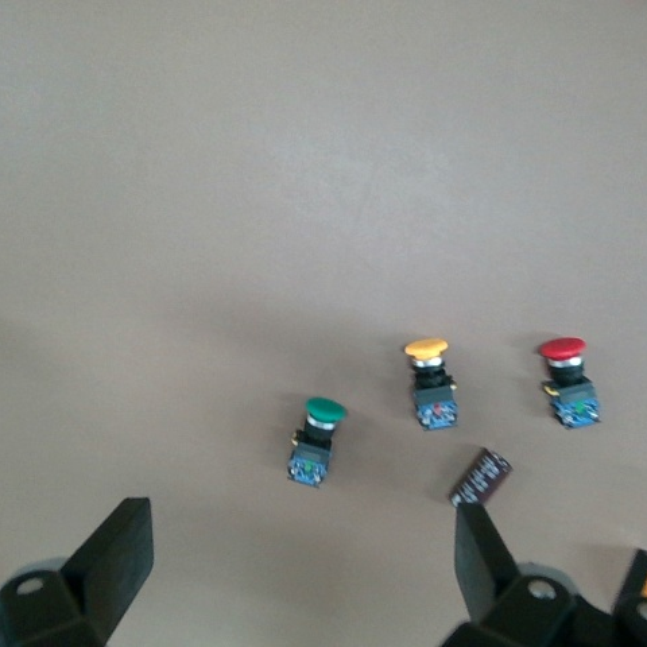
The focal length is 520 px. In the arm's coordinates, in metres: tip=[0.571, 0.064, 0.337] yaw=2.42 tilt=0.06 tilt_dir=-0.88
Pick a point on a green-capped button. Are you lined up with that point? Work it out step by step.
Green-capped button: pixel (329, 411)
Where the gripper would land: (348, 350)
Offset right in the image ~ -0.017 m
Offset up in the image ~ -0.053 m
Image right, in the arm's axes = (cos(yaw), sin(yaw)) = (cos(2.42), sin(2.42)) = (-0.751, 0.661)
Image up, in the arm's axes = (-sin(yaw), cos(yaw)) = (-0.661, -0.751)
Move = offset right * image right + offset up * image up = -0.017 * (-0.751, 0.661) + (-0.053) * (-0.661, -0.751) = (0.048, 0.029) m
New position = tip + move = (0.571, 0.064) + (0.048, 0.029) = (0.619, 0.093) m
Distance to move = sqrt(0.048**2 + 0.029**2) = 0.056 m
Lined up (within 0.02 m)? 0.056 >= 0.02, so no
